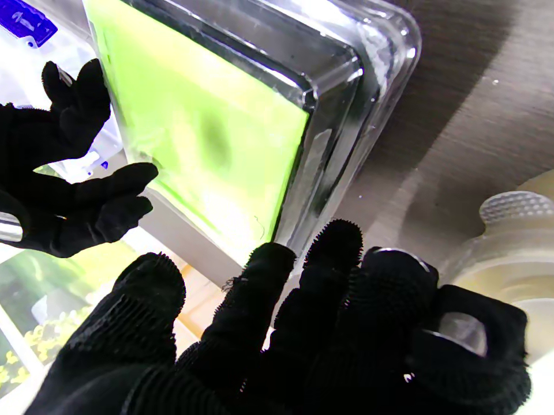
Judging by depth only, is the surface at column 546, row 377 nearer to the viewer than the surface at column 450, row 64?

Yes.

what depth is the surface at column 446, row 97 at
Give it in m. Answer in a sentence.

The surface at column 446, row 97 is at a depth of 0.12 m.

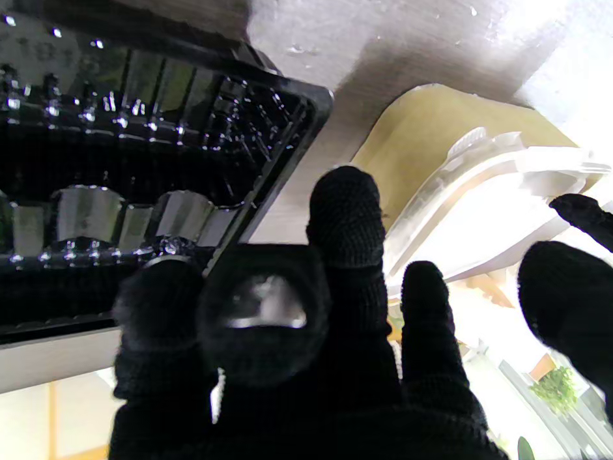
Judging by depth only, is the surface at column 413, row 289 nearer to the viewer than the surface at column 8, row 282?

Yes.

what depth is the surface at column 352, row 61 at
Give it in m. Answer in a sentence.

The surface at column 352, row 61 is at a depth of 0.15 m.

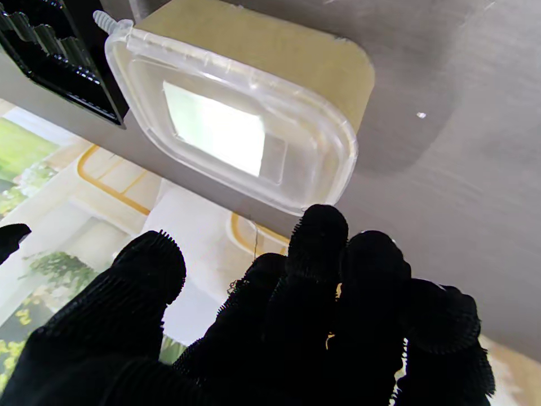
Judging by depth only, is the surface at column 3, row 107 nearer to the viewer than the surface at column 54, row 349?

No.

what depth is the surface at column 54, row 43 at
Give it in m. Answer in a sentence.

The surface at column 54, row 43 is at a depth of 0.27 m.

